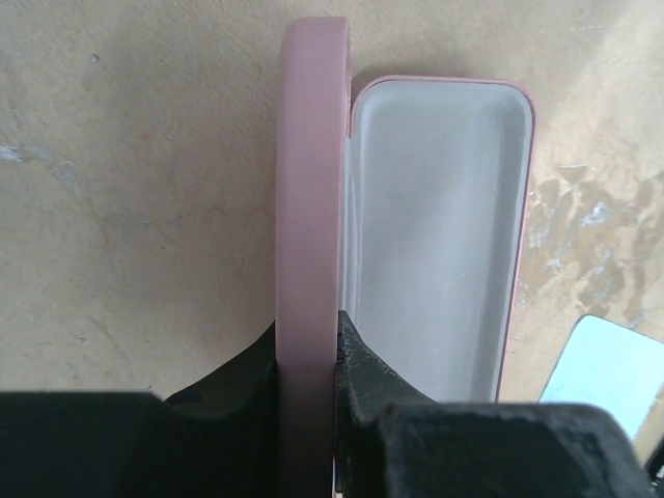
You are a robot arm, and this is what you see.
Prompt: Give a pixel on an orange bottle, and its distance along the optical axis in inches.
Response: The camera can't see the orange bottle from here.

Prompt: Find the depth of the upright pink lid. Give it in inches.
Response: The upright pink lid appears at a camera distance of 3.3 inches.

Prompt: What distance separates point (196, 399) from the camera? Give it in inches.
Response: The camera is separated from point (196, 399) by 2.8 inches.

